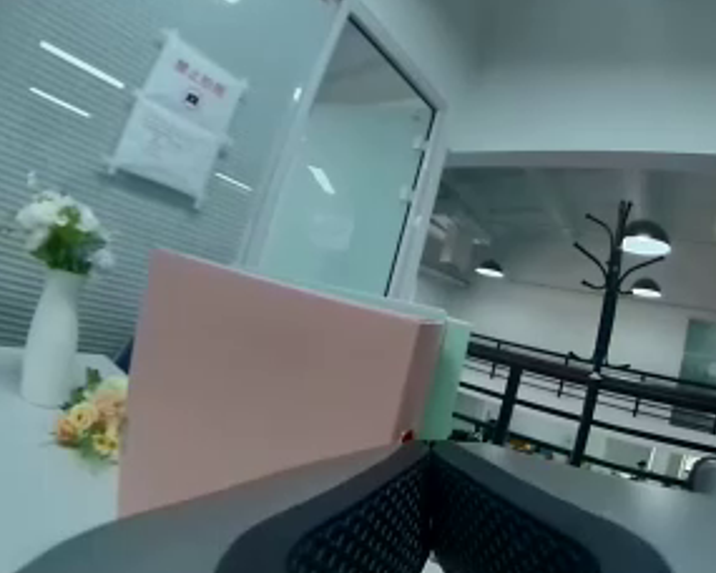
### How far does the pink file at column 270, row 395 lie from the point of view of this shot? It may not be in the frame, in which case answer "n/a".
0.24 m

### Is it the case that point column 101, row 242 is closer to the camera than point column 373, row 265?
yes

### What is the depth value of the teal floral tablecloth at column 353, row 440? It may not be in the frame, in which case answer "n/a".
n/a

